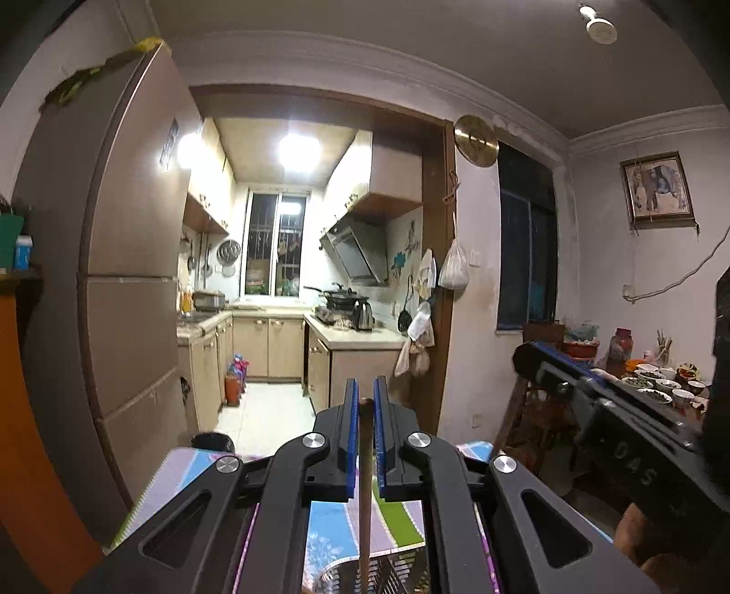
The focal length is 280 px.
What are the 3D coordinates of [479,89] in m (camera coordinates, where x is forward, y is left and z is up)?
(1.347, -0.789, 1.506)

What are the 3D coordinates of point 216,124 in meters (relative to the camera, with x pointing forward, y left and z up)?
(1.608, 1.152, 1.450)

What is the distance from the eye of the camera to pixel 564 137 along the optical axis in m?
1.611

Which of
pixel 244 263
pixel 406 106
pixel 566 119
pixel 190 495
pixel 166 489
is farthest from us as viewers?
pixel 244 263

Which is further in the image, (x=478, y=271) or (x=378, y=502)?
(x=478, y=271)

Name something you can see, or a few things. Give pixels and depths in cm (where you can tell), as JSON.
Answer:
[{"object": "kitchen doorway", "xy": [291, 284], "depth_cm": 338.8}, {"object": "light wooden utensil handle", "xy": [365, 479]}, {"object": "tall fridge", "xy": [123, 274], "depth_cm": 55.1}, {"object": "perforated metal utensil holder", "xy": [393, 572]}, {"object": "colourful striped cloth", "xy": [329, 526], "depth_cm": 35.0}]

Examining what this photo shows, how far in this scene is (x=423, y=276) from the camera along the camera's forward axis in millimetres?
1520

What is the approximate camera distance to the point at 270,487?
0.198 feet

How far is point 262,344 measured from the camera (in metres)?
2.771

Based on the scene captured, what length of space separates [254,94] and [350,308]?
1.579m

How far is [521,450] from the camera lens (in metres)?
1.489

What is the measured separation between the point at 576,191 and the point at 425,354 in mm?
1949

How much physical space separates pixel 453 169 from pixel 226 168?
211.4 centimetres

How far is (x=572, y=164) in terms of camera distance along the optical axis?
169.0cm

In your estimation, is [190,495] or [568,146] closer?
[190,495]

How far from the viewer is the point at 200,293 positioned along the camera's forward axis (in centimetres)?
241.2

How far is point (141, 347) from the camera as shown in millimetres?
661

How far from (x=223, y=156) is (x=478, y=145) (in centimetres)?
214.2
